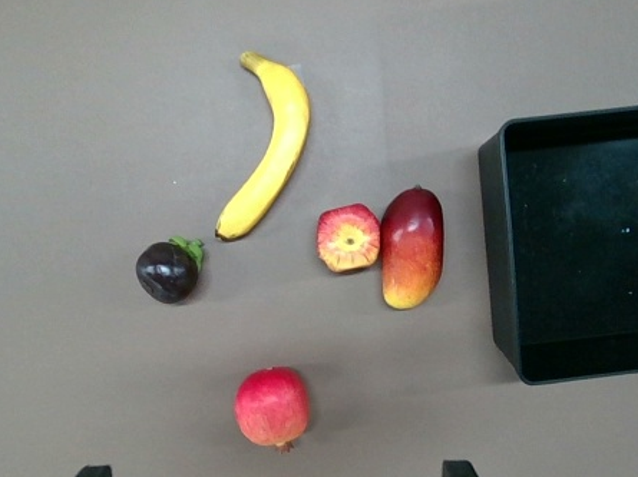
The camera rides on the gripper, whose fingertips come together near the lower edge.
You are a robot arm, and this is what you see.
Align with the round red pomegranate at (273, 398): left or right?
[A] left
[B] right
A
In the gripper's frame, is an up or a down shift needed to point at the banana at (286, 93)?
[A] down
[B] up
B
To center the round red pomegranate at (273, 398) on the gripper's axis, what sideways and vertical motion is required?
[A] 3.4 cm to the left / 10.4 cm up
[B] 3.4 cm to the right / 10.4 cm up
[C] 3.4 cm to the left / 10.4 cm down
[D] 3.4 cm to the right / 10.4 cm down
C
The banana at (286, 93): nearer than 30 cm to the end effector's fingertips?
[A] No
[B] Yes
A
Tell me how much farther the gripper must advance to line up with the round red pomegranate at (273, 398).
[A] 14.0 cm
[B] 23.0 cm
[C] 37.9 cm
C
